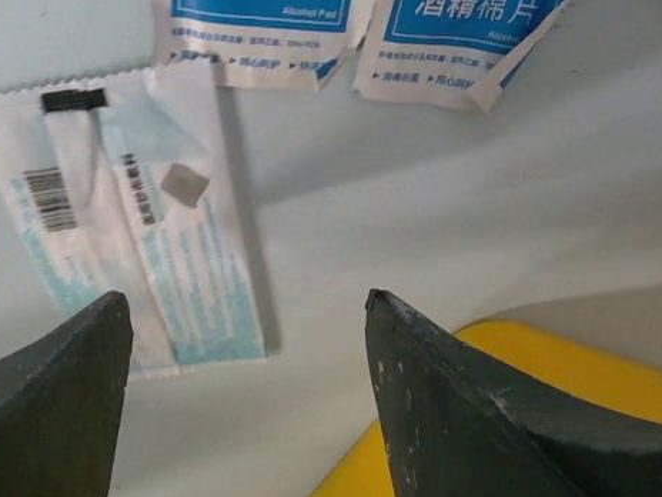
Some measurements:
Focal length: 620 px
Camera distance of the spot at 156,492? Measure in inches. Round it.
10 inches.
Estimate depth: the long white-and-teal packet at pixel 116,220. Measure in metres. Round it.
0.16 metres.
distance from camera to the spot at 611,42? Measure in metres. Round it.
0.15 metres.
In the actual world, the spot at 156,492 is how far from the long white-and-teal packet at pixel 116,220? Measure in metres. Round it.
0.13 metres.
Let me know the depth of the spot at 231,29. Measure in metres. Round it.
0.13 metres.
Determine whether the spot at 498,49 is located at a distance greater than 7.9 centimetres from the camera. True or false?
True.
